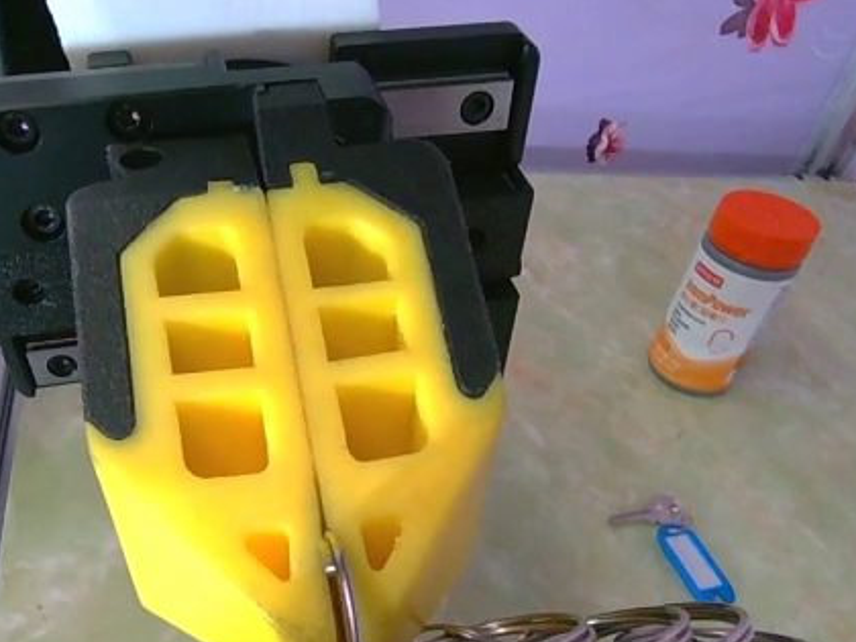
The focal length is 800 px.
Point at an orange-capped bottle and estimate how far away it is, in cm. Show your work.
Pixel: (759, 239)
Opposite edges: (683, 389), (780, 196)
Apparent size = √((780 - 683)² + (389 - 196)²) = 216 px
Actual size ≈ 11.5 cm
Distance from the camera = focal length × actual size / apparent size = 800 × 11.5 / 216 = 42.6 cm
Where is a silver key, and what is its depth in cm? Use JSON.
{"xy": [663, 510], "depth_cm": 40.3}
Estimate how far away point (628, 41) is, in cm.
68.8
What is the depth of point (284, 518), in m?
0.088
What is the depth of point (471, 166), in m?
0.144
